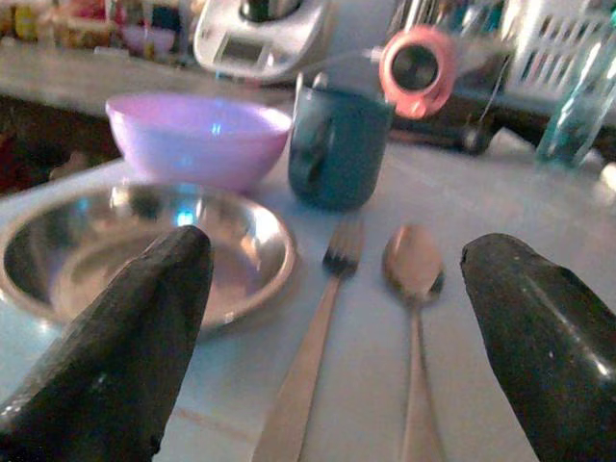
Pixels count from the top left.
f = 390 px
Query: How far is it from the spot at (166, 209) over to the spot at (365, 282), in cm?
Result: 12.5 cm
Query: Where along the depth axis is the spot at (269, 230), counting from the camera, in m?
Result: 0.219 m
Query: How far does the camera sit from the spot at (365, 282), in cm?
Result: 21.5 cm
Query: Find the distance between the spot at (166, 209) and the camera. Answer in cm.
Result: 23.5 cm
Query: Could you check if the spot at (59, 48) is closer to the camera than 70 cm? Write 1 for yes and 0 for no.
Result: 0
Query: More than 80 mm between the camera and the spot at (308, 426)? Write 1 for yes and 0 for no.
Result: 1
